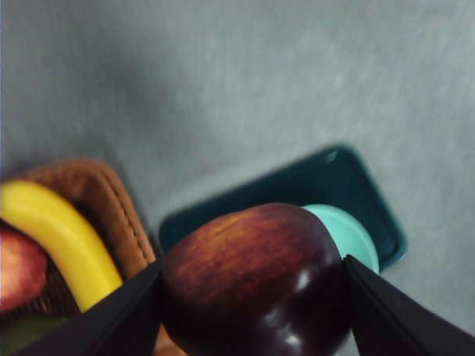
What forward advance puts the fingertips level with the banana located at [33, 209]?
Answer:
15.7 cm
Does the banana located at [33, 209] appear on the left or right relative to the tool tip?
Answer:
left
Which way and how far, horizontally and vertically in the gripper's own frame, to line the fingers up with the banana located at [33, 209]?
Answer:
left by 18.0 cm and down by 5.1 cm
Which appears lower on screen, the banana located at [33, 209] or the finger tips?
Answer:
the finger tips
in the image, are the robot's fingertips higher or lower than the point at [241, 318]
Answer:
higher
